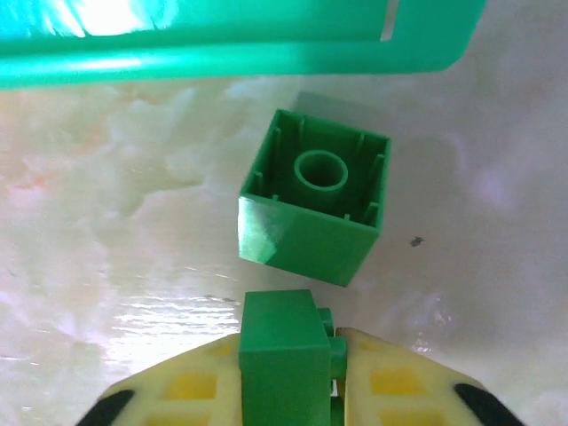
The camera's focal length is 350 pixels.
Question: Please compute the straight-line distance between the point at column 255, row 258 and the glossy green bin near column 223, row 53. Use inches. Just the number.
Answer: 2.0

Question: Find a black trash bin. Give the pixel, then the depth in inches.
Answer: no black trash bin visible

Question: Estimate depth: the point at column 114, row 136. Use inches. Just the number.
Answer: 4.2

